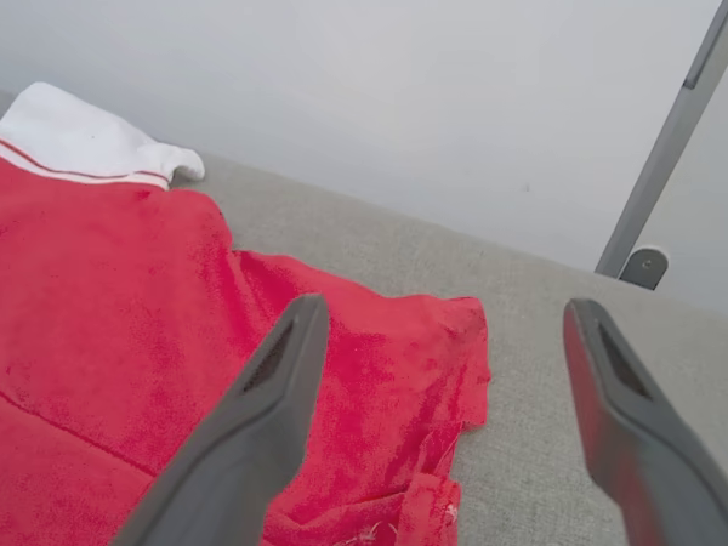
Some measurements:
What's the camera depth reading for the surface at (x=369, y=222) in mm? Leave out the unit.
437
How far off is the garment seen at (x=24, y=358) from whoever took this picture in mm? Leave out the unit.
293
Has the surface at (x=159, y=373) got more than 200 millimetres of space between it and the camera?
Yes
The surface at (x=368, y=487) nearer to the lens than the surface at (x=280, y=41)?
Yes
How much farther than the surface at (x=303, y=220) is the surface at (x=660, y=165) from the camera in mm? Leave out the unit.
143
